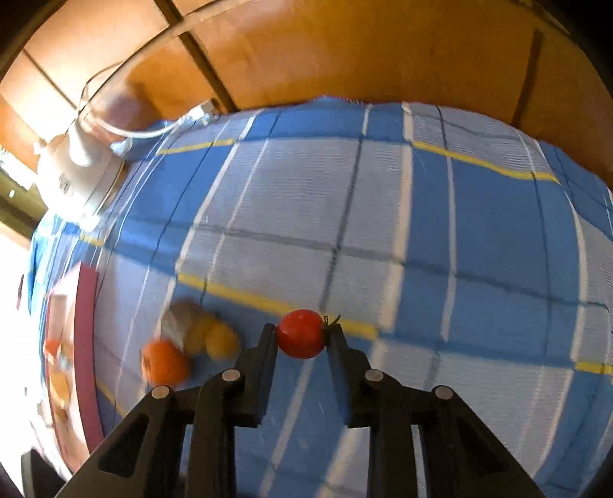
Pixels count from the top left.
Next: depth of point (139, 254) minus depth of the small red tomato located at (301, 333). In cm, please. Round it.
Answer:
Depth difference is 10 centimeters.
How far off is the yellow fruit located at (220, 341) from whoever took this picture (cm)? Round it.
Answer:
Roughly 14 centimeters.
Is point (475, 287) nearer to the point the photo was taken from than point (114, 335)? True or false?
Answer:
true
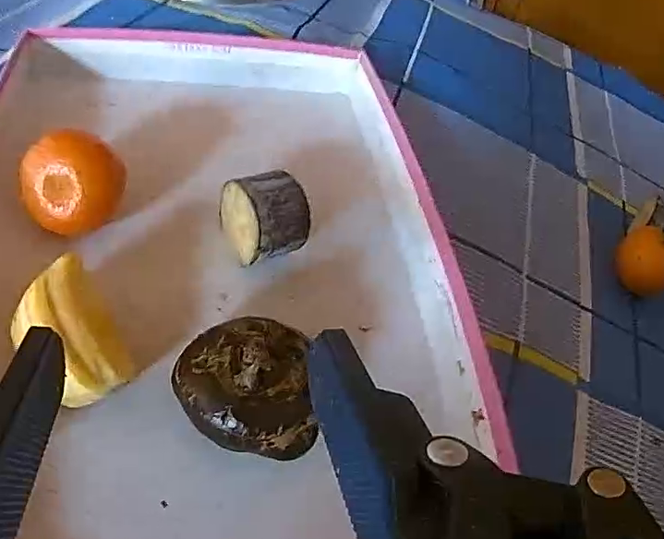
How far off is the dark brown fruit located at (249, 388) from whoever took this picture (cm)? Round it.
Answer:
Roughly 16 centimeters.
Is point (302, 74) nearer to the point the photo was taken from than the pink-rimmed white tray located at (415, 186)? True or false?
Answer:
false
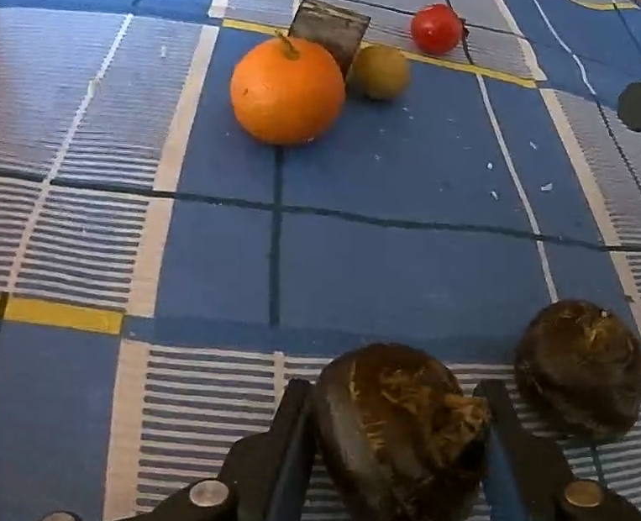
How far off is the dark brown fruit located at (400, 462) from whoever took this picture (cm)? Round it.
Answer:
Roughly 9 centimeters.
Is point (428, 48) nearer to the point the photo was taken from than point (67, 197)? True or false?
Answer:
false
